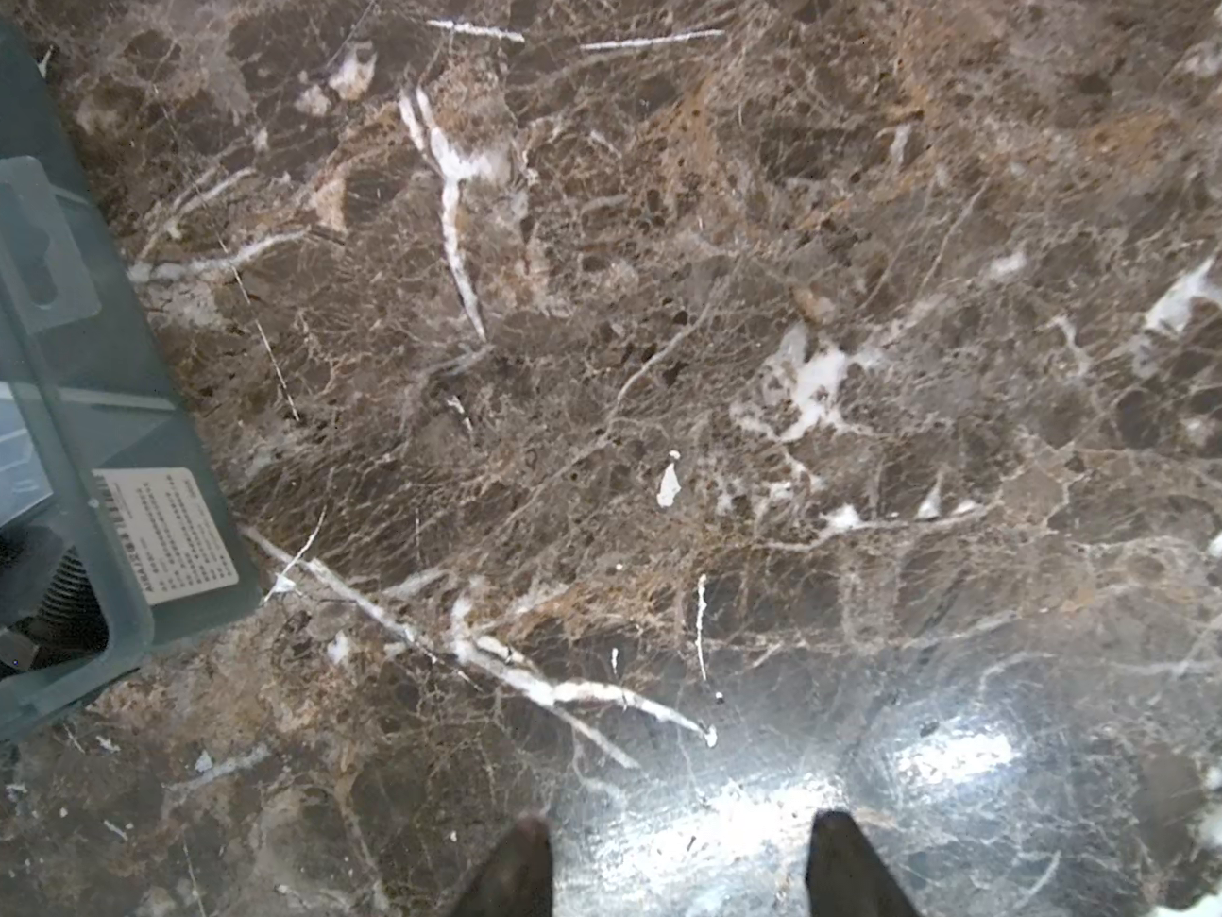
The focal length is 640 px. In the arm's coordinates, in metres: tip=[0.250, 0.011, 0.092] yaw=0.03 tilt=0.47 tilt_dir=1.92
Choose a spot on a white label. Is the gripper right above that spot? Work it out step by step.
White label: pixel (163, 522)
Where the gripper would land: (731, 678)
Error right in the picture ≈ -0.150 m
Error up in the picture ≈ 0.041 m
Picture right, in the arm's axes = (cos(yaw), sin(yaw)) = (cos(0.03), sin(0.03)) = (1.000, 0.030)
Picture up, in the arm's axes = (-sin(yaw), cos(yaw)) = (-0.030, 1.000)
Move = error right × picture right + error up × picture up = -0.150 × (1.000, 0.030) + 0.041 × (-0.030, 1.000) = (-0.151, 0.037) m
Goal = tip + move = (0.250, 0.011) + (-0.151, 0.037) = (0.099, 0.048) m
Length of the move = √((-0.151)² + 0.037²) = 0.155 m
Lined up (within 0.02 m)? 0.155 ≥ 0.02, so no
